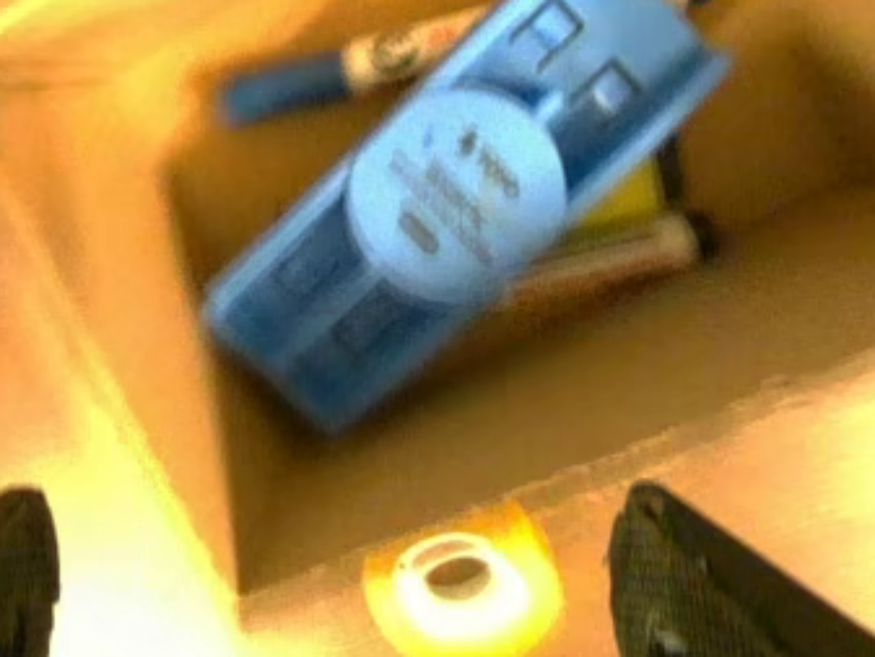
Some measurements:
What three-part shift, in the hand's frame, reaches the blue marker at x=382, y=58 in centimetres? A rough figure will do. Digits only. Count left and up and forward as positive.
-1, 1, 17

